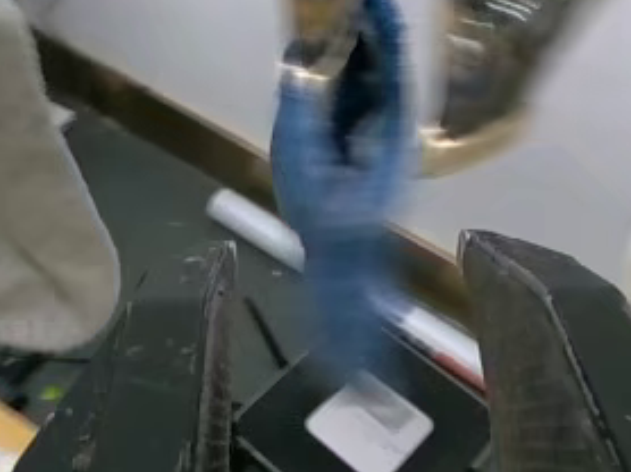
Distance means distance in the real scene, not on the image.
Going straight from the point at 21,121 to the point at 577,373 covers 25.1 cm.
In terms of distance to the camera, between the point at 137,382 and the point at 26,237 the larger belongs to the point at 26,237.
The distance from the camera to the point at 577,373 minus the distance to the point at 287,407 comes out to -99.5 cm.
